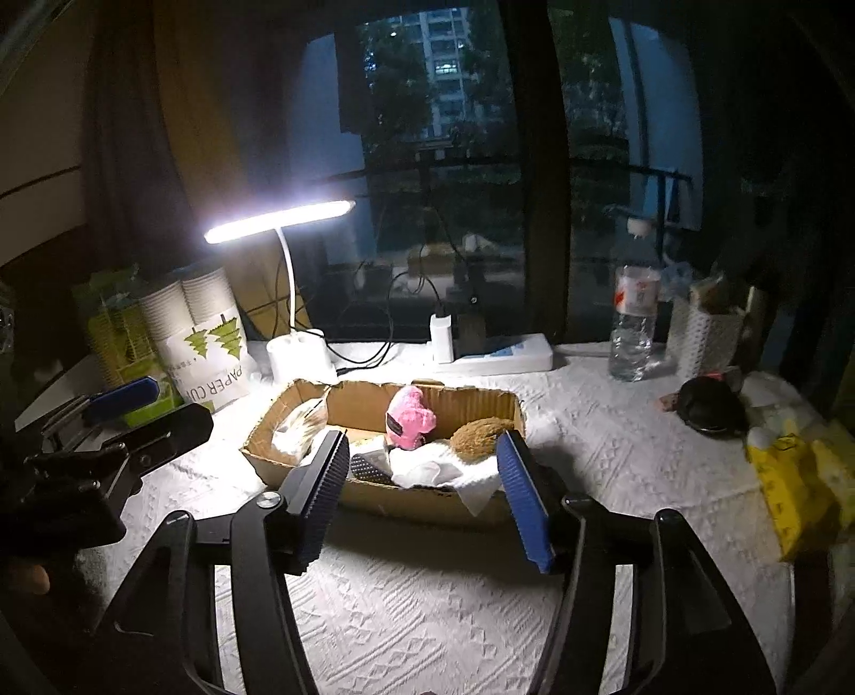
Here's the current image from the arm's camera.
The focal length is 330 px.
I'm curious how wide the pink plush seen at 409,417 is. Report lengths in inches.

2.0 in.

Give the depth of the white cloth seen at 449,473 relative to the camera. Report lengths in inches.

8.6 in.

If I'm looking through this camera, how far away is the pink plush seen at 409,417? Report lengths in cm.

31.7 cm.

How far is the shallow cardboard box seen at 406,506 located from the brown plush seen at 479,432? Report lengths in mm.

88 mm.

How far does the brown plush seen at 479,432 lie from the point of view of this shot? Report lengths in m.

0.276 m.

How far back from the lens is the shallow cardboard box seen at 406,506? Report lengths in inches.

9.8 in.

